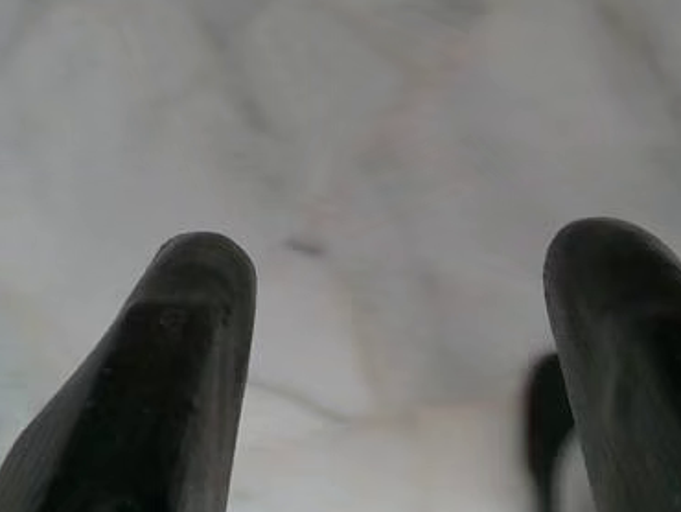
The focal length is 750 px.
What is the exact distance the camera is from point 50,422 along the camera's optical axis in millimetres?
65

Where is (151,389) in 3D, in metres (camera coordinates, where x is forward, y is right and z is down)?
(0.066, -0.016, 0.011)

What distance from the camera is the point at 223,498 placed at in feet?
0.266

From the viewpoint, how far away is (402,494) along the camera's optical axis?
2.046 ft

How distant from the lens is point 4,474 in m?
0.063

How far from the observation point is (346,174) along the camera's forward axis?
2.133 ft

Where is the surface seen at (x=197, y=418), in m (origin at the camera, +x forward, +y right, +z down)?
(0.065, -0.012, 0.014)

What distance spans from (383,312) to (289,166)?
0.491 ft

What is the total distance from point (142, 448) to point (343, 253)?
585 millimetres

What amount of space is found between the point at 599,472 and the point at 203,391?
0.151 feet

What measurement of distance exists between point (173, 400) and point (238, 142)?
0.615 meters

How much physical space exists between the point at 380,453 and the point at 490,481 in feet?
0.303

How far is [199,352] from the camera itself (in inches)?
2.76

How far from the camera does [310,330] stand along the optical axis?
641mm

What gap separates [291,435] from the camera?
0.635m

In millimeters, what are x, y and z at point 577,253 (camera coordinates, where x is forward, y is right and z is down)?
(98, 31, 0)

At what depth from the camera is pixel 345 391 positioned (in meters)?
0.635
